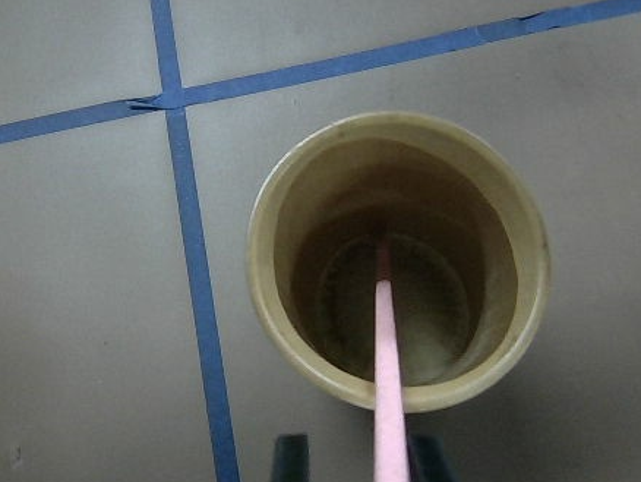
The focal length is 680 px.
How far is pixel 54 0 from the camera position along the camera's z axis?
36.0 centimetres

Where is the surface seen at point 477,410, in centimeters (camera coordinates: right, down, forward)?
(6.8, 7.3, 29.6)

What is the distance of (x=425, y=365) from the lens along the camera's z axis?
0.952ft

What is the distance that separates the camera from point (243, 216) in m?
0.325

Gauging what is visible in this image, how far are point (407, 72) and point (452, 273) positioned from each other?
10.4cm

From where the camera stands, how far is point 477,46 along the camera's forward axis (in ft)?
1.089

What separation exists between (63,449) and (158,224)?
11.2cm

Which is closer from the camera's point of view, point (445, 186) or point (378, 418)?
point (378, 418)

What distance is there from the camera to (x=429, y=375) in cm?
28.9

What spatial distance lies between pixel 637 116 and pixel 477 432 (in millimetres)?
162

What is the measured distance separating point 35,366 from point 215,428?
92 millimetres

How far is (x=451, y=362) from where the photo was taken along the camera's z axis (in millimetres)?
289

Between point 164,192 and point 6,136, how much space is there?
0.299 ft

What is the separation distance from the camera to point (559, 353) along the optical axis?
29.8 centimetres

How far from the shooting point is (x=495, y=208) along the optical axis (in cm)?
19.5

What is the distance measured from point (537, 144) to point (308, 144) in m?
0.163

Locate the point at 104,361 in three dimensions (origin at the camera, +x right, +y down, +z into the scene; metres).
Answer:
(-0.101, 0.056, 0.316)

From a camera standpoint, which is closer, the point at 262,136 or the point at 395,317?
the point at 395,317

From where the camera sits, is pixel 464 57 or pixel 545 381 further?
pixel 464 57

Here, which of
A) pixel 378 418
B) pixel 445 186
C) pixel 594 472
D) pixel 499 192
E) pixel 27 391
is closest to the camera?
pixel 378 418

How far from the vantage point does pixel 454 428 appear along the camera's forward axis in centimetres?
29.5

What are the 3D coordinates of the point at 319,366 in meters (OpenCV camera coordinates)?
(0.000, 0.034, 0.182)

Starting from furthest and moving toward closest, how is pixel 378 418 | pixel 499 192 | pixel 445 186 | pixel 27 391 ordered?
1. pixel 27 391
2. pixel 445 186
3. pixel 499 192
4. pixel 378 418
